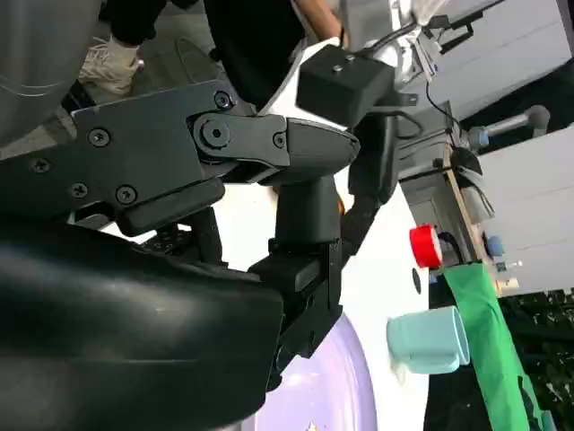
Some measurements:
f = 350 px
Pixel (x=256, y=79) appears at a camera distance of 821 mm.
